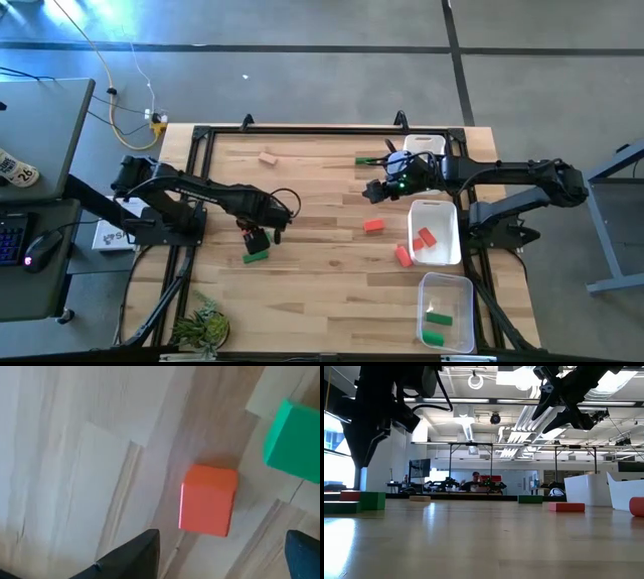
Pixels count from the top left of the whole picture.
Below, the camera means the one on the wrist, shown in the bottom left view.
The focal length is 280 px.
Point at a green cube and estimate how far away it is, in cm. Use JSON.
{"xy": [305, 440], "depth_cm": 13.1}
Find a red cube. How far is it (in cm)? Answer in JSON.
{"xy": [208, 499], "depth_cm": 15.9}
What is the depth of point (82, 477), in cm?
19.8
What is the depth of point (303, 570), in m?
0.09
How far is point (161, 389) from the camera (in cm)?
16.2
